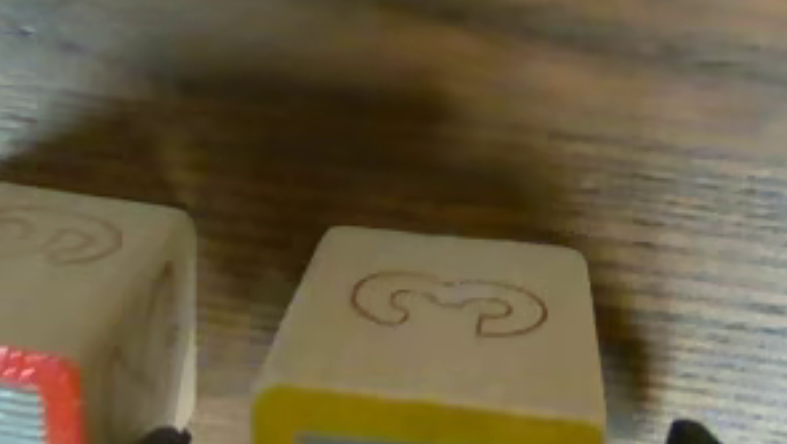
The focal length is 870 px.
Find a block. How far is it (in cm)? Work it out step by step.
Pixel: (426, 392)
Edges: (253, 434), (602, 434)
Apparent size = 602 − 253 = 349 px
Real size ≈ 2.9 cm
Depth = focal length × real size ÷ apparent size = 870 × 2.9 ÷ 349 = 7.2 cm
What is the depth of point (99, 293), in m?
0.084
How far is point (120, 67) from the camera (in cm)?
9.6
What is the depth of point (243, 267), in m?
0.104
